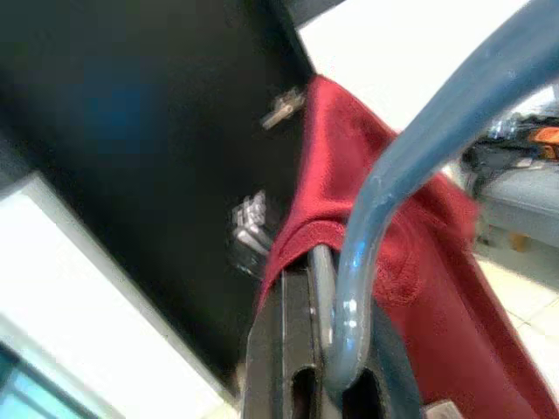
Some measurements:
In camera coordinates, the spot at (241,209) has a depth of 95 cm.
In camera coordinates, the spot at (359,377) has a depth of 6 cm.
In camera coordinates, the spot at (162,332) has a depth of 107 cm.
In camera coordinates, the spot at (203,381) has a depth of 115 cm.
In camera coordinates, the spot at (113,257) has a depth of 98 cm.
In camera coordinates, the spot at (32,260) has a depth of 91 cm.
